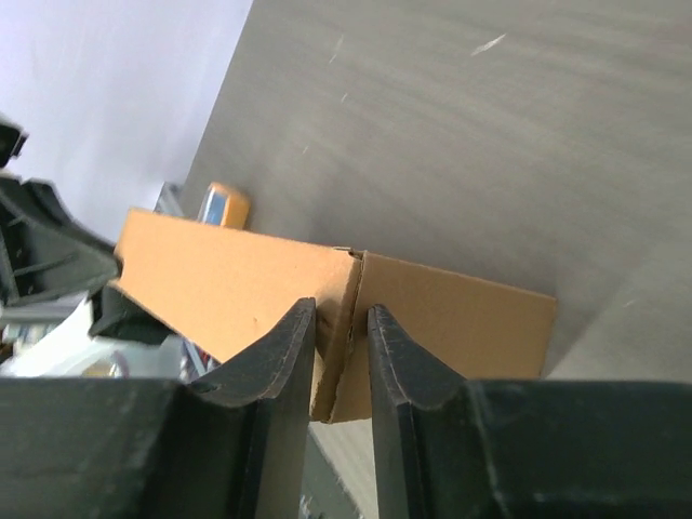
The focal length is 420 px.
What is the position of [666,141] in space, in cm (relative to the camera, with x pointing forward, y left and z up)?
(23.4, -17.8, 6.6)

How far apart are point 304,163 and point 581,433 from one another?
18.16 inches

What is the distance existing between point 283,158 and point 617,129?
34.8 centimetres

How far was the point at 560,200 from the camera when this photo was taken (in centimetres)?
27.2

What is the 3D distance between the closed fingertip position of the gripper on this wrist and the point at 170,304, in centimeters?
13.3

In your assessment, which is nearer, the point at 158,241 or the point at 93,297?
the point at 158,241

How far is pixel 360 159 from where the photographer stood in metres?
0.41

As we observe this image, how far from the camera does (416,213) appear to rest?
1.157ft

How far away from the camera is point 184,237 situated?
0.24 m

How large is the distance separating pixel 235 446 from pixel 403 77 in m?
0.38

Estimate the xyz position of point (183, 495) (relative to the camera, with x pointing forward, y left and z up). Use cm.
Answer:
(4.1, 1.6, -2.3)

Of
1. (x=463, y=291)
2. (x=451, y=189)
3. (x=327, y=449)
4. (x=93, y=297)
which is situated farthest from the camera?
(x=93, y=297)

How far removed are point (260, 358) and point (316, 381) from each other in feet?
0.16

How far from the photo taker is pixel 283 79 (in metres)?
0.52

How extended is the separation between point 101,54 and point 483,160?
584mm

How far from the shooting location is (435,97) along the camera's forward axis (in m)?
0.35

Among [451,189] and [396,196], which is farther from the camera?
[396,196]

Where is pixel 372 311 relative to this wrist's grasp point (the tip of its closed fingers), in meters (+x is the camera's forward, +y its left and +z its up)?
(-0.018, -0.010, 0.002)

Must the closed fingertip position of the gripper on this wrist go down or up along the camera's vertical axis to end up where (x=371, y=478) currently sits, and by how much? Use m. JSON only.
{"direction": "down", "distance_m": 0.168}

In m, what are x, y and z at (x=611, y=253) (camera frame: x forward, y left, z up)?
(0.247, -0.155, 0.003)

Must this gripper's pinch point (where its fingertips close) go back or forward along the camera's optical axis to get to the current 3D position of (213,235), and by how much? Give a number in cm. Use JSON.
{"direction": "forward", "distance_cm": 6.8}

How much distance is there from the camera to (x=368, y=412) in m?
0.15

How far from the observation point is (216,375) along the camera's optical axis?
8.0 cm

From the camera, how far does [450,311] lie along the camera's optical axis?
0.18 metres

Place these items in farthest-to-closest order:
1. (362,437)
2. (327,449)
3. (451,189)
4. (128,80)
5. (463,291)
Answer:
(128,80) → (327,449) → (362,437) → (451,189) → (463,291)

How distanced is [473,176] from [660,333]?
15.7 cm

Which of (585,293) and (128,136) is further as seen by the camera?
(128,136)
